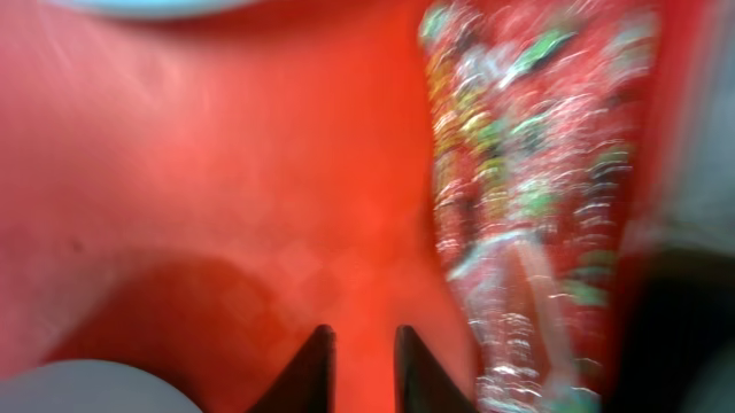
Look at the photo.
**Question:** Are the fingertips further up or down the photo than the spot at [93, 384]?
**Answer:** up

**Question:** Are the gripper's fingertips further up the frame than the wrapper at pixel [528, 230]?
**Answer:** no

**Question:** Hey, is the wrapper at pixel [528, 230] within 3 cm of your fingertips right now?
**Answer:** no

